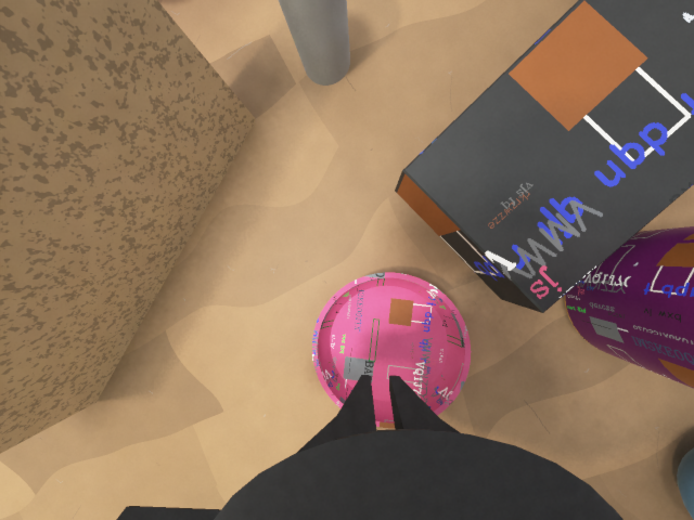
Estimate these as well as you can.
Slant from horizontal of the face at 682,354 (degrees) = 90
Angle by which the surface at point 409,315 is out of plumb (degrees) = 90
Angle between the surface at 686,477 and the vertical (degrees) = 28
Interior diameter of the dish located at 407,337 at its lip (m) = 0.08
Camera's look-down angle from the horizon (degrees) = 85
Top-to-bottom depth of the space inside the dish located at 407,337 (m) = 0.01
